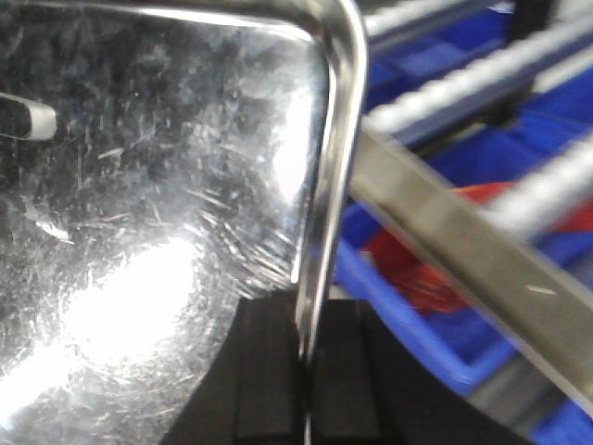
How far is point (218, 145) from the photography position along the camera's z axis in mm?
132

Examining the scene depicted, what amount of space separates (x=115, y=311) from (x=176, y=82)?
0.072m

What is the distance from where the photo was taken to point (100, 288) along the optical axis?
14.4cm

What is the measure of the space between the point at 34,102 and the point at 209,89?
0.064 metres

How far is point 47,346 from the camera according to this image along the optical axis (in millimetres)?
155

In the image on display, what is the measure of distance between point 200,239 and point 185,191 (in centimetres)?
1.5

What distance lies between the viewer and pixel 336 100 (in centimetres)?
12.7

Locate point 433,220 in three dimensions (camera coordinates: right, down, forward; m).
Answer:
(0.119, 0.011, 0.395)

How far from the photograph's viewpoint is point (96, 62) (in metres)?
0.142

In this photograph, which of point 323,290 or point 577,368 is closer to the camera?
point 323,290

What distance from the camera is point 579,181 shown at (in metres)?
0.373

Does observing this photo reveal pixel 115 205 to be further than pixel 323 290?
Yes

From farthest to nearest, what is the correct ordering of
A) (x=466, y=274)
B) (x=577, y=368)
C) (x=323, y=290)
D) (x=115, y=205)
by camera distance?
(x=466, y=274) > (x=577, y=368) > (x=115, y=205) > (x=323, y=290)

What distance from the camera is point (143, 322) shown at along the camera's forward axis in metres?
0.140

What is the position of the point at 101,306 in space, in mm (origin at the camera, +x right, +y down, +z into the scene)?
(-60, 31, 144)

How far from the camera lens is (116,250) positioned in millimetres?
143

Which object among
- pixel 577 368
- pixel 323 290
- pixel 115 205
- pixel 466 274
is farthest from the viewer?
pixel 466 274

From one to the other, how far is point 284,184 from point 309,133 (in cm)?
1.6

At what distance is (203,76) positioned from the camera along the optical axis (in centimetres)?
13.2

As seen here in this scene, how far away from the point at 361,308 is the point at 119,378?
0.088 m

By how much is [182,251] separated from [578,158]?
373mm

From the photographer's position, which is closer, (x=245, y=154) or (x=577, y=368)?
(x=245, y=154)

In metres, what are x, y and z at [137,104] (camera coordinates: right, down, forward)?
(-0.046, -0.030, 0.135)
